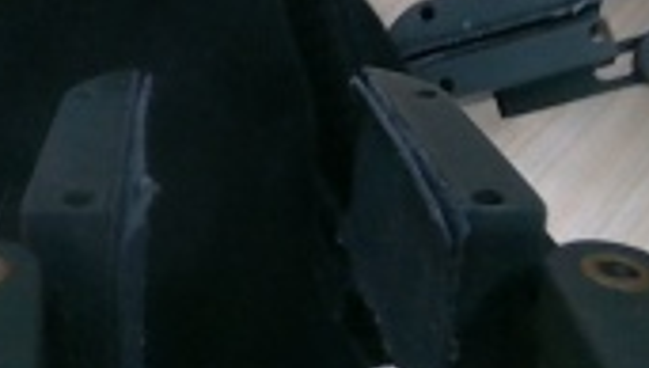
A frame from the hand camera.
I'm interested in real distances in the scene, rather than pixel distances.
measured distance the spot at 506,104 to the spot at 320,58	1.8 in
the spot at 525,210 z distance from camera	3.0 in
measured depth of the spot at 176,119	4.6 in
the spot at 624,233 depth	8.2 in
